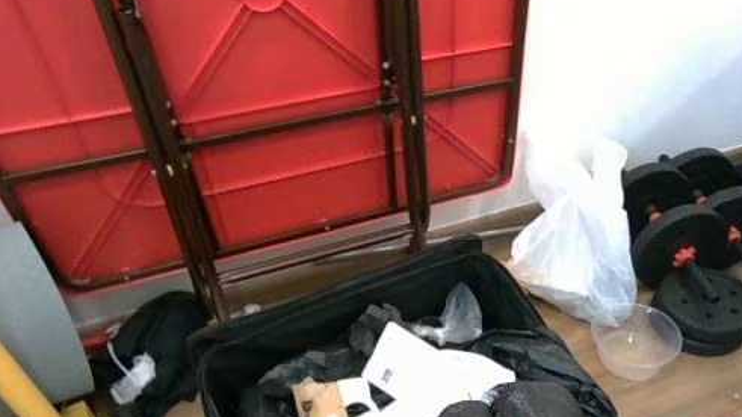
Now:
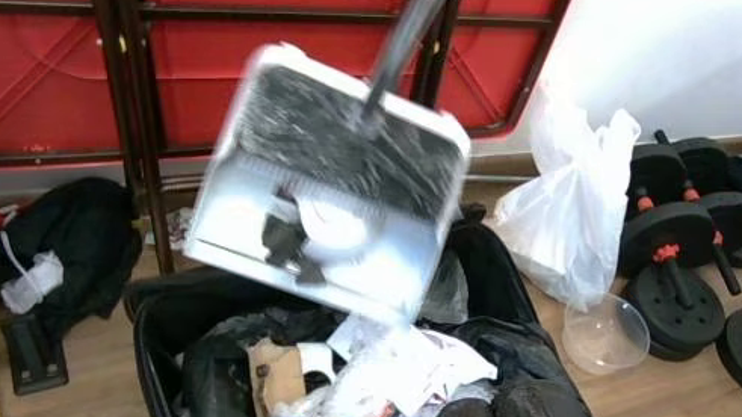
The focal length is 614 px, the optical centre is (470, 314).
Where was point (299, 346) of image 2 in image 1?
[339, 382]
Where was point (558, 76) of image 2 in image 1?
[542, 126]
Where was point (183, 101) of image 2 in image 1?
[226, 210]
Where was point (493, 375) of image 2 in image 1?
[511, 379]
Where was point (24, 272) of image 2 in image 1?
[127, 372]
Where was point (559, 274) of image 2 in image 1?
[583, 296]
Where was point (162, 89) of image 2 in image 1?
[208, 203]
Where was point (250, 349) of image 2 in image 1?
[294, 387]
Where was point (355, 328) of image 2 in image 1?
[384, 358]
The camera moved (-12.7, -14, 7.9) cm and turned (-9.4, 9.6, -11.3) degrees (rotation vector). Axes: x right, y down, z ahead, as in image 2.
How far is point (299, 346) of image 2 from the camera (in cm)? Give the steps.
Same point in image 1: (339, 382)
Lens distortion: small
Without the rotation = (339, 382) rotated by (9.4, -9.6, 11.3) degrees = (226, 243)
Shift in y = 243 - 346 = -103 px
Pixels from centre = 243 - 314 = -71 px
Depth = (focal length * move down - pixels from centre * move ahead) / shift = (614 * (-14) - (-71) * 7.9) / (-103) = (-8596 - (-560.9)) / (-103) = -8035.1 / (-103) = 78.0 cm
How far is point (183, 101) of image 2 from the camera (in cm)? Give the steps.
Same point in image 1: (226, 210)
Lens distortion: small
Without the rotation = (226, 210) rotated by (9.4, -9.6, 11.3) degrees = (121, 24)
Shift in y = 24 - 101 = -77 px
Pixels from centre = 24 - 314 = -290 px
Depth = (focal length * move down - pixels from centre * move ahead) / shift = (614 * (-14) - (-290) * 7.9) / (-77) = (-8596 - (-2291)) / (-77) = -6305 / (-77) = 81.9 cm
